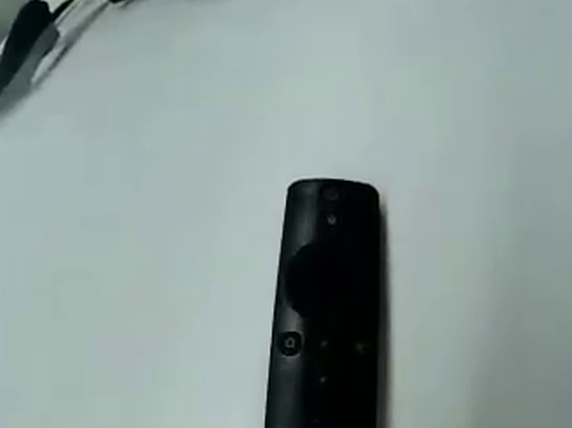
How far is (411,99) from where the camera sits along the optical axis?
0.599ft

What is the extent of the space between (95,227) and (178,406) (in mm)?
119

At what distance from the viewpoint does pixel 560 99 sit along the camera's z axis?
162 millimetres

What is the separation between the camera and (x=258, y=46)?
23.6cm

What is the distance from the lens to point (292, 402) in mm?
105

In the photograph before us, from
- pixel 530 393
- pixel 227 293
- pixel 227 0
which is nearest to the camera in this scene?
pixel 530 393

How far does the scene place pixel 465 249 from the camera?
5.52 inches

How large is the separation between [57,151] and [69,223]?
8.5 centimetres

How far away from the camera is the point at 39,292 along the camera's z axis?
0.199 meters

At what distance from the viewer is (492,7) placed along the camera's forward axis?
0.209 meters

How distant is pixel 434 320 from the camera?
131 millimetres

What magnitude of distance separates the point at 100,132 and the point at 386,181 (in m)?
0.204

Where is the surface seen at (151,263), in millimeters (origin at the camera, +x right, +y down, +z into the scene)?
(-68, 23, 179)

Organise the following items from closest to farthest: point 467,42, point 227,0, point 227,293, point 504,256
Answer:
point 504,256
point 227,293
point 467,42
point 227,0

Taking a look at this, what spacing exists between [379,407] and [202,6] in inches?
13.15

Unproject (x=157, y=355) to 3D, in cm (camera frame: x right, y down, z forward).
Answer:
(-6.2, 6.3, 15.7)

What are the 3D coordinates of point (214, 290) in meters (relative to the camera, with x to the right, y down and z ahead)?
(-0.032, 0.033, 0.162)

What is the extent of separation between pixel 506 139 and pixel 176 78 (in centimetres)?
21.1

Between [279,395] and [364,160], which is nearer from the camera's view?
[279,395]

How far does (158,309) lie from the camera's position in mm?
167

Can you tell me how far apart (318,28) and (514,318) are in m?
0.210

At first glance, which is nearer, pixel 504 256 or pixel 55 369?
pixel 504 256

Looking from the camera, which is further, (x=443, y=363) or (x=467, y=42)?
(x=467, y=42)
